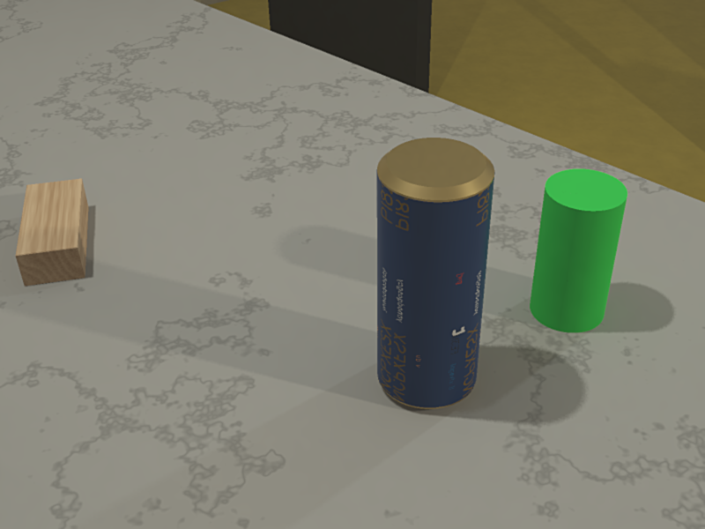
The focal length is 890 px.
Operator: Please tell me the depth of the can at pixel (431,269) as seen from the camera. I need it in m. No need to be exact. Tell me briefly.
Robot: Depth: 0.40 m.
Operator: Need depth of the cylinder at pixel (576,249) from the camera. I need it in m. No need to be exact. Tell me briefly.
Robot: 0.47 m.
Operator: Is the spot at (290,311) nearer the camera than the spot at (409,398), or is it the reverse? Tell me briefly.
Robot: It's the spot at (409,398).
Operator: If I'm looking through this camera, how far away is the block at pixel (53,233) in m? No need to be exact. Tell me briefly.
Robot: Estimated at 0.56 m.
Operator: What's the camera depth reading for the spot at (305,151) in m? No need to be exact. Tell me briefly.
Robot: It's roughly 0.68 m from the lens.
